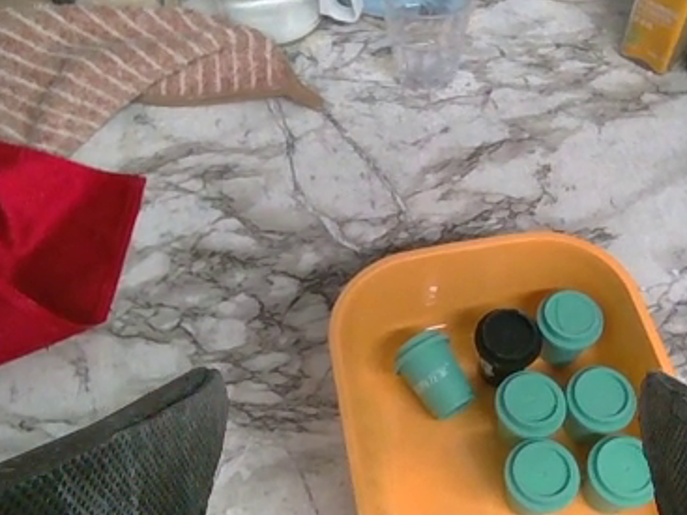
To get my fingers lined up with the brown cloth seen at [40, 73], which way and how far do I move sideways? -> Approximately 25.6 cm to the left.
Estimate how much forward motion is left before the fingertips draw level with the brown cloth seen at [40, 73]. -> About 33.8 cm.
